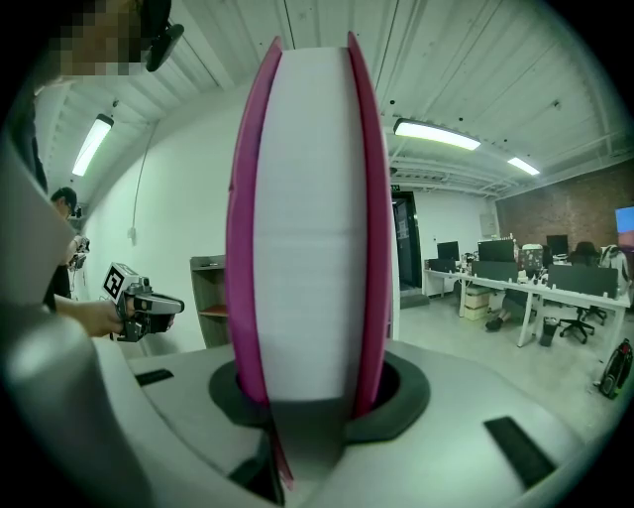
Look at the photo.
farther from camera (the surface at [347, 366] vs the surface at [441, 172]):
surface at [441, 172]
real distance the surface at [373, 216] to the surface at [452, 222] (centimetres):
448
farther target (the surface at [418, 328], the surface at [373, 216]):
surface at [418, 328]
distance camera to the surface at [424, 177] (centimetres):
278
